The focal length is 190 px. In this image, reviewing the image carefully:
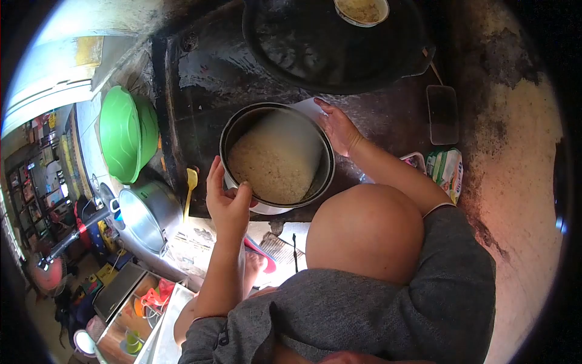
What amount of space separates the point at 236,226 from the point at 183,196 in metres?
0.57

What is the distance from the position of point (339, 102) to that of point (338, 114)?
0.626 ft

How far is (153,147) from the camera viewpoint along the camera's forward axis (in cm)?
57.6

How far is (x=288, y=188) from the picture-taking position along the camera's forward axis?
1.460ft

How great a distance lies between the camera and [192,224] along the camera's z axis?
0.72 metres

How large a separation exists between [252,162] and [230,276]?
0.26 m

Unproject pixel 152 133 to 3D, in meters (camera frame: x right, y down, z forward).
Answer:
(-0.470, -0.189, 0.528)

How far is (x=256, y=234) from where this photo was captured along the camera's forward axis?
647 mm

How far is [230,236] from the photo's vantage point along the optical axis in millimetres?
265

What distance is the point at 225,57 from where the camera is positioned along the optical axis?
0.50 meters

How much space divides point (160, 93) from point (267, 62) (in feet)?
1.68

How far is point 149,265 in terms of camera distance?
1.19m

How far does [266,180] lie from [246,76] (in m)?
0.35

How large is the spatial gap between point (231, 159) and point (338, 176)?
1.051 ft

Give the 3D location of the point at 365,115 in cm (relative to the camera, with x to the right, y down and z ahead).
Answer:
(23.6, -20.3, 47.6)

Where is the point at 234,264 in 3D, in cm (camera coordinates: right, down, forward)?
(-7.9, 12.5, 27.2)

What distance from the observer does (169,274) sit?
110.2 cm

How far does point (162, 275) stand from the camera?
3.812ft
